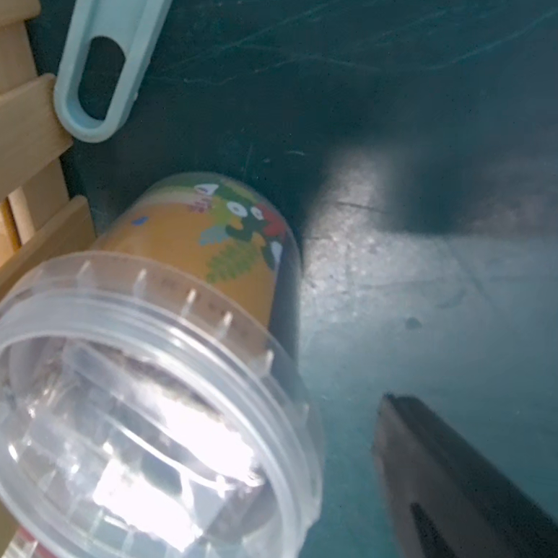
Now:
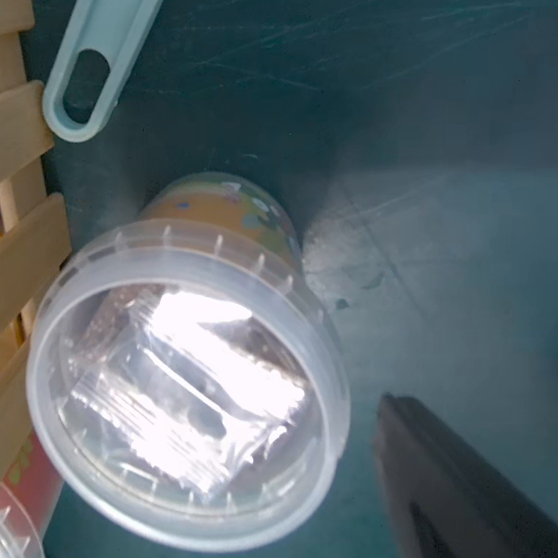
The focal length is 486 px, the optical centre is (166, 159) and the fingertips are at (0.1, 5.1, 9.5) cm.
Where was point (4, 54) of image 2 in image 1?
[7, 48]
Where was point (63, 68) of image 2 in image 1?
[72, 60]
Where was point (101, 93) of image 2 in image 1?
[117, 86]
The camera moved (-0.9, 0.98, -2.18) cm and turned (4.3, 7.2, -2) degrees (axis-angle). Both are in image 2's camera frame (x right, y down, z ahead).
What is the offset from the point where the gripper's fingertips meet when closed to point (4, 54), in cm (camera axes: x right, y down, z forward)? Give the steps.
Match in image 1: (7, 48)
Lens distortion: small
With the camera's turn undone = (7, 48) rotated by (-4.3, -7.2, 2) degrees = (-57, 75)
Shift in x = -57 - 4 = -61 px
Pixels from centre = -57 - 166 = -223 px
Depth = (focal length · move right - pixels from centre · move ahead) / shift = (486 · (-0.9) - (-223) · (-2.18)) / (-61) = (-437.4 - 486.14) / (-61) = -923.54 / (-61) = 15.1 cm
Right of the camera ≈ -5.0 cm
Down from the camera ≈ -3.0 cm
From the fingertips = (right, down, depth) - fingertips = (-5.0, -3.0, 15.1) - (0.1, 5.1, 9.5) = (-5.1, -8.1, 5.6) cm
If I closed now, would that point be between the fingertips? no
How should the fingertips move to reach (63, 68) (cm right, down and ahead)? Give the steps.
Match in image 1: (72, 60)
Lens distortion: small
With the camera's turn undone = (72, 60) rotated by (-4.3, -7.2, 2) degrees = (11, 91)
Shift in x = 11 - 63 = -52 px
Pixels from centre = 11 - 166 = -155 px
Depth = (focal length · move right - pixels from centre · move ahead) / shift = (486 · (-0.9) - (-155) · (-2.18)) / (-52) = (-437.4 - 337.9) / (-52) = -775.3 / (-52) = 14.9 cm
Right of the camera ≈ -3.2 cm
Down from the camera ≈ -2.6 cm
From the fingertips = (right, down, depth) - fingertips = (-3.2, -2.6, 14.9) - (0.1, 5.1, 9.5) = (-3.3, -7.7, 5.4) cm
If I closed now, would that point be between the fingertips? no
